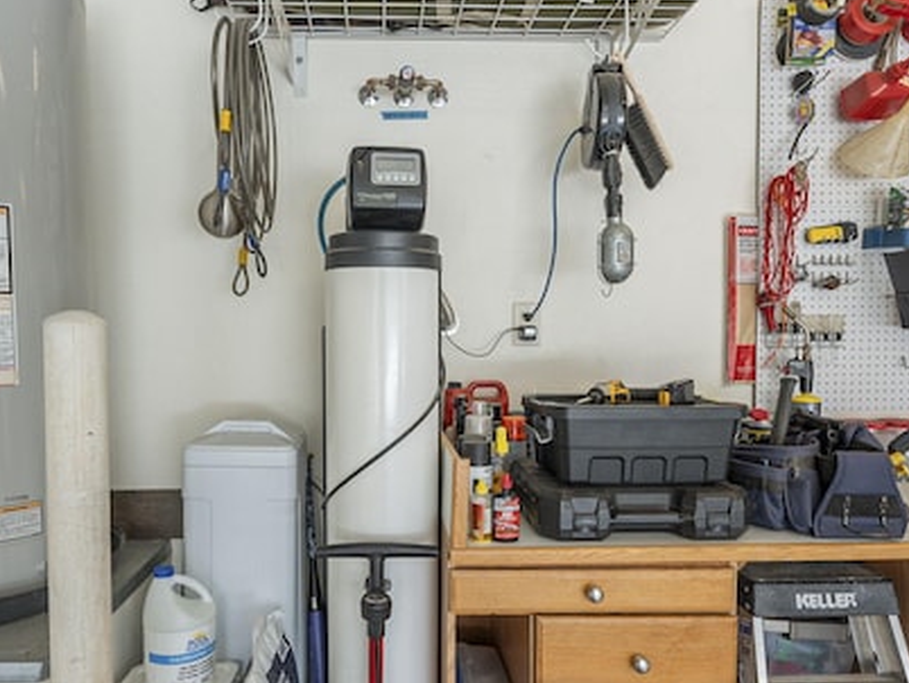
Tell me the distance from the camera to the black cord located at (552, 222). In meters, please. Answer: 1.91 m.
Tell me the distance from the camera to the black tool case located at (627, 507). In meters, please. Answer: 1.44 m.
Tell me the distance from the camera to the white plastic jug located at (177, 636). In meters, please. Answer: 1.51 m.
